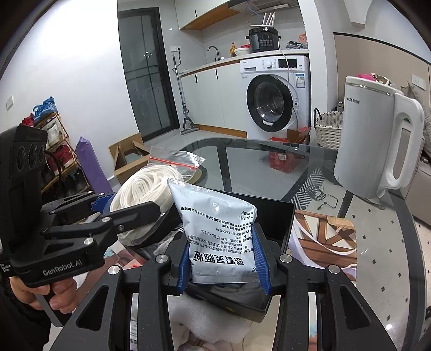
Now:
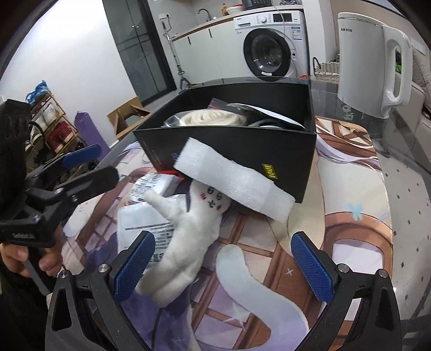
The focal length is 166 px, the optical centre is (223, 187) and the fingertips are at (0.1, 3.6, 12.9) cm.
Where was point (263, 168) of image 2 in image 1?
[225, 307]
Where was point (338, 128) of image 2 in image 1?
[323, 228]
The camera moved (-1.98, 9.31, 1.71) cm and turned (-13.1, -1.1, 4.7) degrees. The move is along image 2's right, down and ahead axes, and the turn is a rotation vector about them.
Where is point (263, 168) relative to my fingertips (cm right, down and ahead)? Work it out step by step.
In image 1: (225, 307)
Lens distortion: too large to triangulate
Depth by eye: about 12.8 cm
Right of the camera = (x - centre x) * depth / focal length = (263 - 223) * 12.8 / 166 = 3.1 cm
Down from the camera = (y - centre y) * depth / focal length = (168 - 187) * 12.8 / 166 = -1.5 cm
From the fingertips = (right, down, depth) - fingertips = (3.1, -1.5, 12.8) - (0.1, 3.6, 12.9) = (3.0, -5.1, -0.1) cm
Would closing now pinch that exact spot? no
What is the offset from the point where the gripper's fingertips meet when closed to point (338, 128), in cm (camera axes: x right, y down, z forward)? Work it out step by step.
In image 1: (323, 228)
Lens distortion: too large to triangulate
Depth by eye: about 20.1 cm
Right of the camera: about 17.9 cm
Down from the camera: about -9.2 cm
From the fingertips = (right, down, depth) - fingertips = (17.9, -9.2, 20.1) - (0.1, 3.6, 12.9) = (17.8, -12.8, 7.2) cm
Would closing now pinch that exact spot? no
